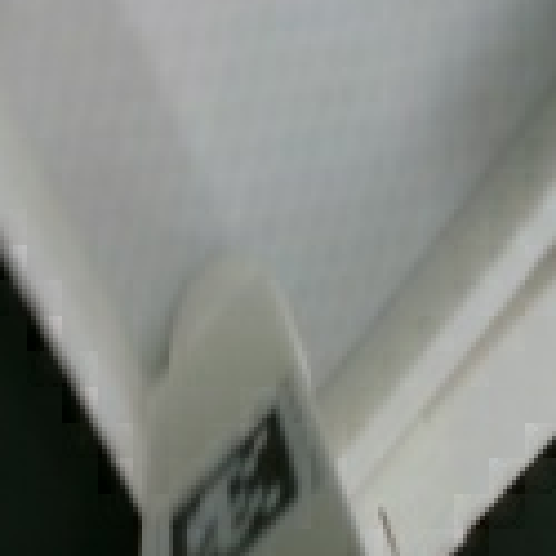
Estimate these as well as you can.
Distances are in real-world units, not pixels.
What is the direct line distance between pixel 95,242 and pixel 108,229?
roughly 0.004 m
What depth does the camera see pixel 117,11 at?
roughly 0.168 m
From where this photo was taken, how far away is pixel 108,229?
roughly 0.175 m
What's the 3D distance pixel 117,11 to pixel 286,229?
roughly 0.051 m
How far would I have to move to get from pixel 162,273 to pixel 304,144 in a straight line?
roughly 0.041 m
